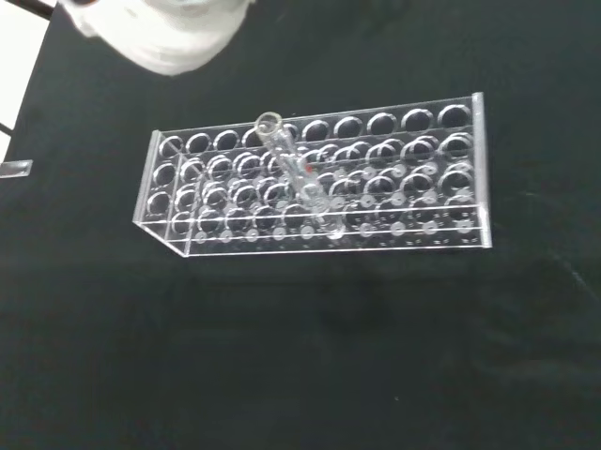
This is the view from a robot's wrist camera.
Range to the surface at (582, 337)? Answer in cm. Around 36 centimeters.
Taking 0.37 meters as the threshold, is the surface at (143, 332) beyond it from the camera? Yes.
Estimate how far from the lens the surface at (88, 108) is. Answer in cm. Around 59 centimeters.
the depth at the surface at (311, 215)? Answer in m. Around 0.40 meters.
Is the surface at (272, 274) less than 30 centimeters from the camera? No.
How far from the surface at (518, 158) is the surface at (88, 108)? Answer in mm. Around 421 millimeters.
